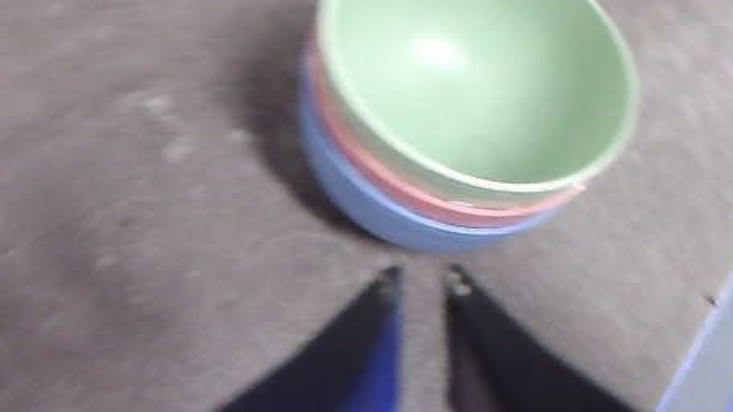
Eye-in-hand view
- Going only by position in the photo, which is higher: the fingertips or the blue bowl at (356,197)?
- The blue bowl at (356,197).
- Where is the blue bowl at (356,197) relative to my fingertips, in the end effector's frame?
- 0.031m to the left, then 0.065m down, then 0.182m forward.
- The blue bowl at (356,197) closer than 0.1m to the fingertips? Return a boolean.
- False
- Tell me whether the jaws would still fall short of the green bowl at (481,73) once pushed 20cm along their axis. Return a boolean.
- True
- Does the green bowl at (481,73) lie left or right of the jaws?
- Right.
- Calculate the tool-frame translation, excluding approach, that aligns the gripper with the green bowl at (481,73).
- 0.033m to the right, then 0.037m down.
